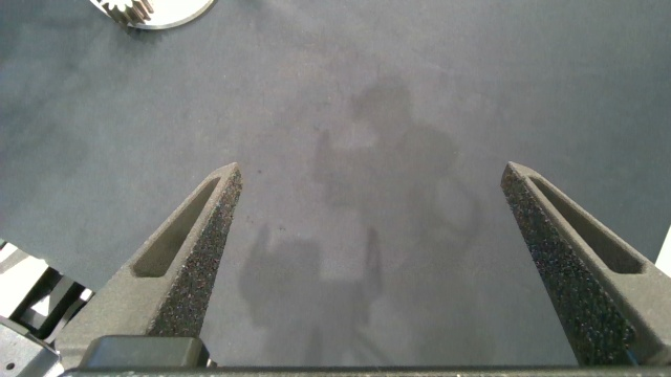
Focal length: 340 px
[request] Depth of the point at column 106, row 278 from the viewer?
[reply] The depth is 28.5 cm.
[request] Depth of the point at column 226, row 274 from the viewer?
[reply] The depth is 31.2 cm.
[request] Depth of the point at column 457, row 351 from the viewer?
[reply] The depth is 33.0 cm.
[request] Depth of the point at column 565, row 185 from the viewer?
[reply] The depth is 36.6 cm.
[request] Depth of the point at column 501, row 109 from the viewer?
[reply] The depth is 36.7 cm.
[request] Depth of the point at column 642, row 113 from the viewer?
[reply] The depth is 38.8 cm.
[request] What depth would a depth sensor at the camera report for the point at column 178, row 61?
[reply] I'd say 33.0 cm.
